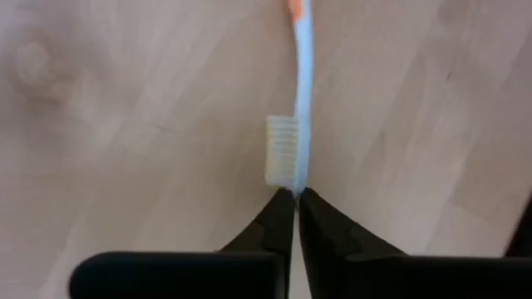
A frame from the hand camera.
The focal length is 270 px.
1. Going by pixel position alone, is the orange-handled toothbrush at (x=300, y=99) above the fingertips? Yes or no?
Yes.
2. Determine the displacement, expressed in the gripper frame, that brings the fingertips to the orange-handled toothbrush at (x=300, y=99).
Right by 0.3 cm, up by 3.8 cm and forward by 1.4 cm.
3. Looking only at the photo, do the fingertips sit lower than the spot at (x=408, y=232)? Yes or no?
No.
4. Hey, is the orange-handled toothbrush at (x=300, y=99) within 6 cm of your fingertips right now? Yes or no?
Yes.
